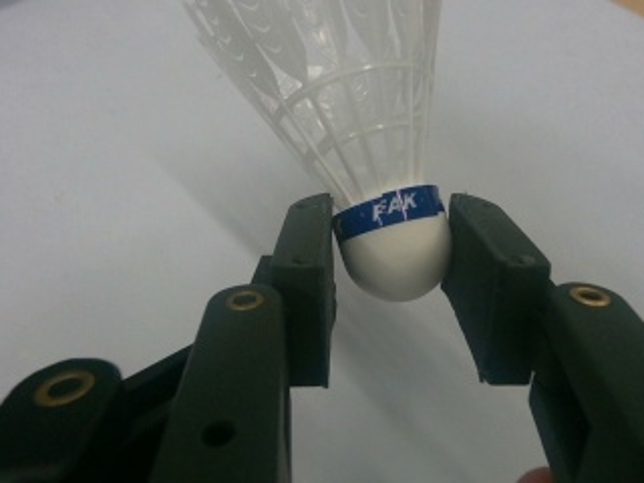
### Point to the white plastic shuttlecock.
(391, 242)

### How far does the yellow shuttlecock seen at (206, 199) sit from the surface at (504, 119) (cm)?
not visible

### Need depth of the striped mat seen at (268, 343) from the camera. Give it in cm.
striped mat not found

### Estimate the distance that separates the surface at (367, 25) and the surface at (568, 266). Give it in cm.
about 11.0 centimeters

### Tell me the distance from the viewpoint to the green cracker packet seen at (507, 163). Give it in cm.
no green cracker packet in view

